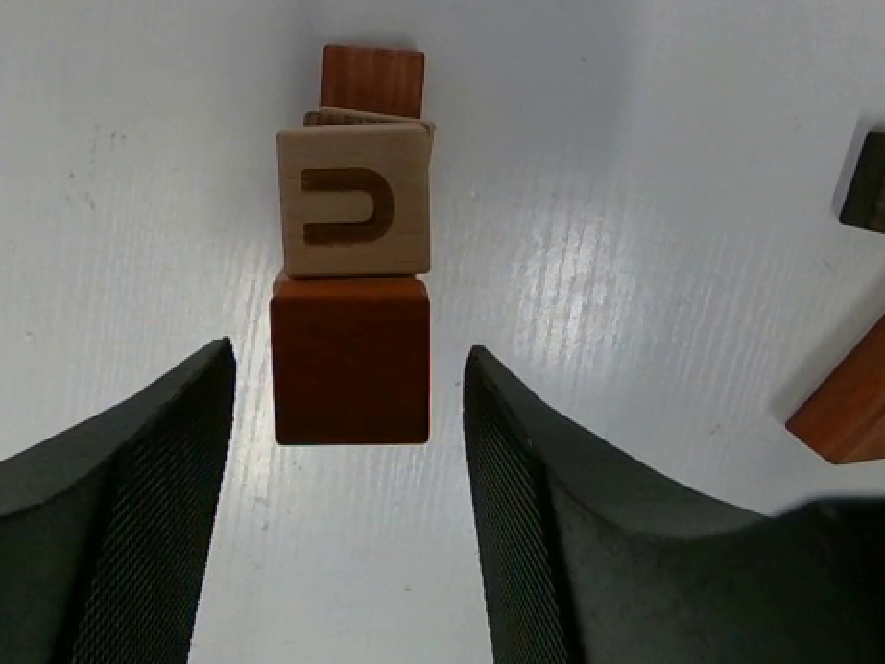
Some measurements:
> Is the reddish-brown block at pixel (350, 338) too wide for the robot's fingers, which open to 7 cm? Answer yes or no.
No
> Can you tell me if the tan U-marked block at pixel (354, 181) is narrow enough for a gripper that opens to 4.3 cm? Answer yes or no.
Yes
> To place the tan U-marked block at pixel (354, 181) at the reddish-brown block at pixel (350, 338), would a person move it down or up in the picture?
Down
